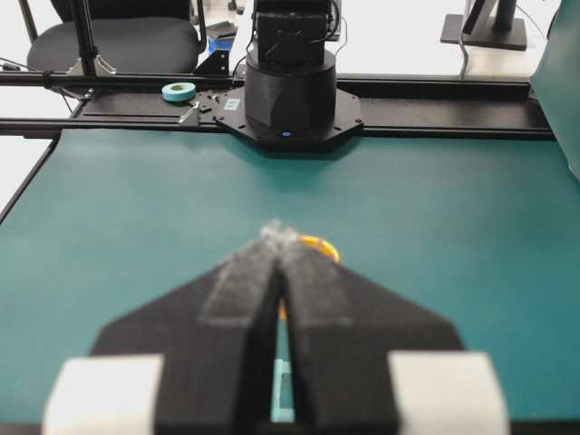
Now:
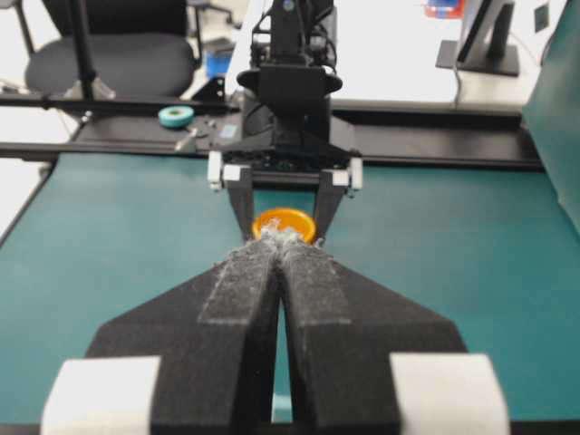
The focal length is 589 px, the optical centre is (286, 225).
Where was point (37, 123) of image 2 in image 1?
[39, 101]
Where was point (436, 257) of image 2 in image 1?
[445, 224]
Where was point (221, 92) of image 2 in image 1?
[224, 67]
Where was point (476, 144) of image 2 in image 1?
[483, 114]
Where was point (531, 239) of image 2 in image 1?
[542, 206]
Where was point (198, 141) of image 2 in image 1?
[202, 115]
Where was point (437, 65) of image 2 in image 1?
[442, 40]
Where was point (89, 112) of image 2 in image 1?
[91, 90]
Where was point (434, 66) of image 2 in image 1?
[439, 41]
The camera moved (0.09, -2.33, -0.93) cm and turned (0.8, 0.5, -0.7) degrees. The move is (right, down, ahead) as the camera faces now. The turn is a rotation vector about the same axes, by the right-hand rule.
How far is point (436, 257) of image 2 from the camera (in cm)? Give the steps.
Match in image 1: (445, 224)
Lens distortion: small
With the camera's turn undone = (445, 224) rotated by (-0.8, -0.5, 0.7) degrees = (439, 234)
Parallax in y = 234 - 257 = -23 px
Pixels from centre = 234 - 225 = 9 px
Depth = (focal length * move down - pixels from centre * move ahead) / parallax = (589 * (-2.33) - 9 * (-0.93)) / (-23) = (-1372.37 - (-8.37)) / (-23) = -1364 / (-23) = 59.3 cm
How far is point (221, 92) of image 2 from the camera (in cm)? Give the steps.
Match in image 1: (224, 67)
Lens distortion: small
With the camera's turn undone = (224, 67) rotated by (-0.8, -0.5, 0.7) degrees = (221, 75)
Parallax in y = 75 - 92 = -17 px
Pixels from centre = 75 - 225 = -150 px
Depth = (focal length * move down - pixels from centre * move ahead) / parallax = (589 * (-2.33) - (-150) * (-0.93)) / (-17) = (-1372.37 - 139.5) / (-17) = -1511.87 / (-17) = 88.9 cm
